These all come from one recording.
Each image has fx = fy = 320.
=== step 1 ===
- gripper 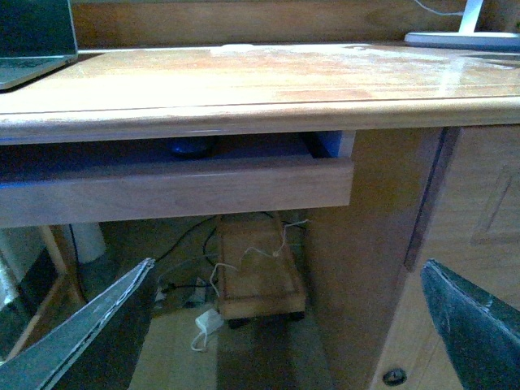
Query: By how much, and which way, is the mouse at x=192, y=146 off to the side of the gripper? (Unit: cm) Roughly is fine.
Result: Left by 7 cm
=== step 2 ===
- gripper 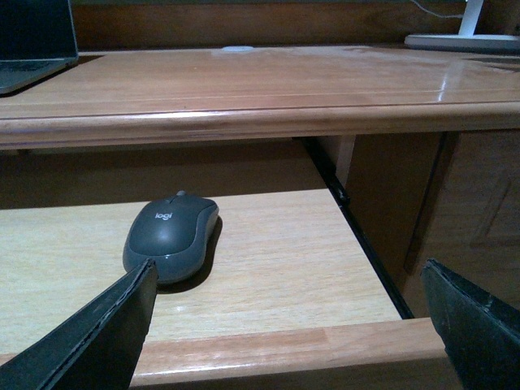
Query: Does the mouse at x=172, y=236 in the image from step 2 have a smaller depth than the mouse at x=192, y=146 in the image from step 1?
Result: Yes
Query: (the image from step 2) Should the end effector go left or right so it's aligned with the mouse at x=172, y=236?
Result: Left
